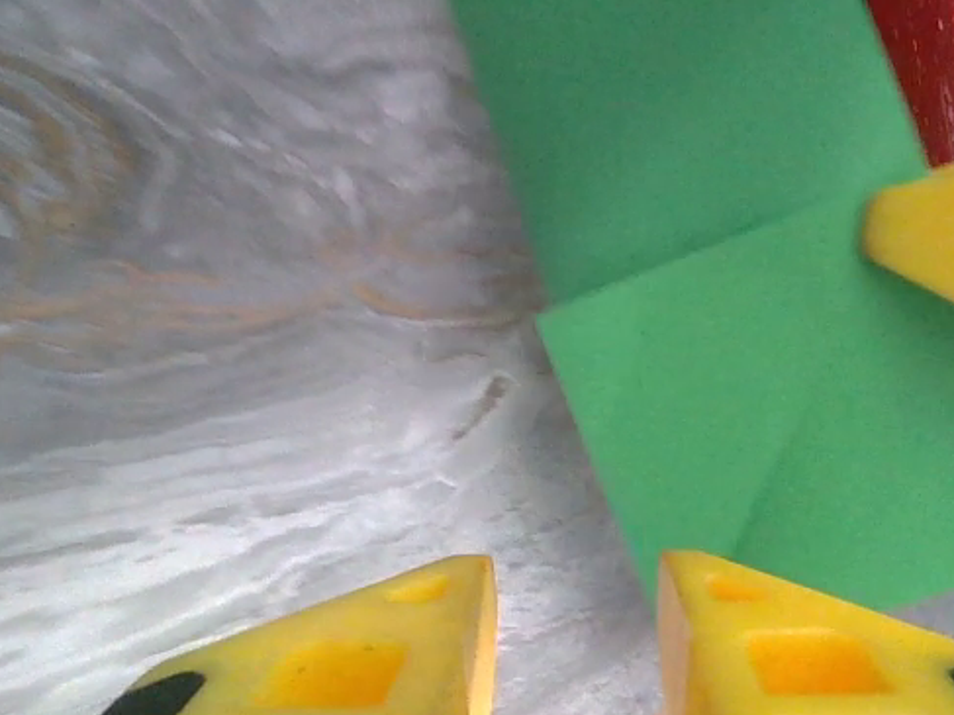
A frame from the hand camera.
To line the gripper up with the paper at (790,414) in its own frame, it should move 5 cm to the right and 3 cm down.
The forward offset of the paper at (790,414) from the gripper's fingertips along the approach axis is 9 cm.
